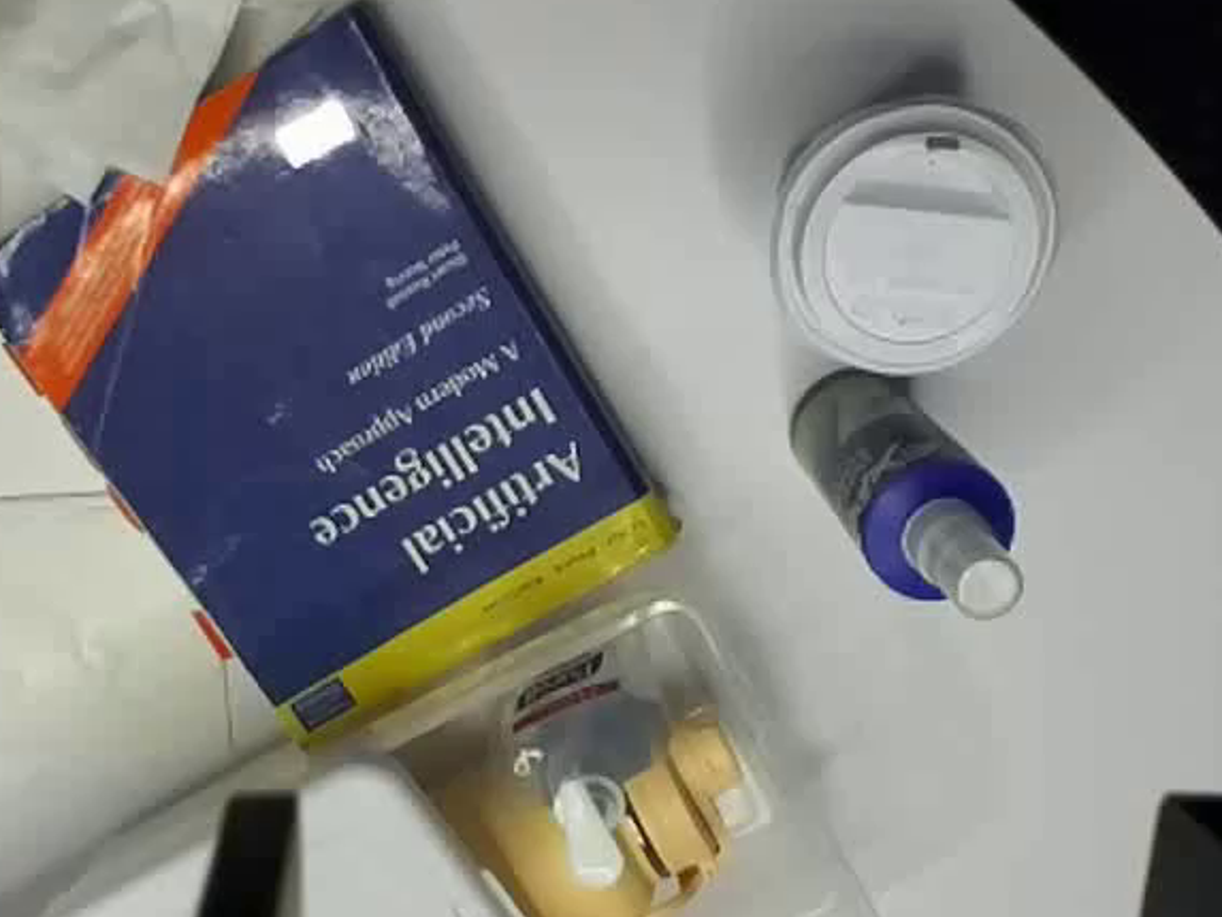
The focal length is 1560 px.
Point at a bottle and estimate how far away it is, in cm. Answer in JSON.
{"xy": [918, 502], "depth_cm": 52.1}
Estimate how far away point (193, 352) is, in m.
0.610
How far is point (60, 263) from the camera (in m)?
0.598
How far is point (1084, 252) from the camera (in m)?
0.633
